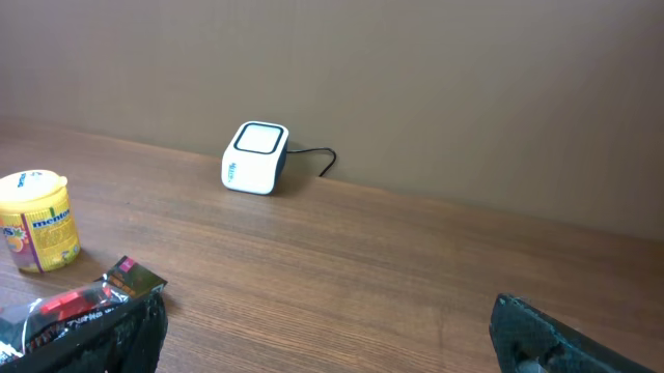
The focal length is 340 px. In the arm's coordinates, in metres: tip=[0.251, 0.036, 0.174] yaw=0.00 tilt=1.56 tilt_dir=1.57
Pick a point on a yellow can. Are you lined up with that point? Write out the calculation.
Yellow can: at (37, 224)
Where the gripper would land if lowered straight down: below the image
Offset right in the image ≈ -0.266 m
Offset up in the image ≈ 0.201 m
Image right, in the arm's axes = (cos(yaw), sin(yaw)) = (cos(0.00), sin(0.00)) = (1.000, 0.000)
Image up, in the arm's axes = (-sin(yaw), cos(yaw)) = (0.000, 1.000)
Move = offset right × image right + offset up × image up = -0.266 × (1.000, 0.000) + 0.201 × (0.000, 1.000) = (-0.266, 0.201) m
New position = tip + move = (0.251, 0.036) + (-0.266, 0.201) = (-0.015, 0.237) m
Length of the move = √((-0.266)² + 0.201²) = 0.333 m
Lined up (within 0.02 m)? 0.333 ≥ 0.02, so no
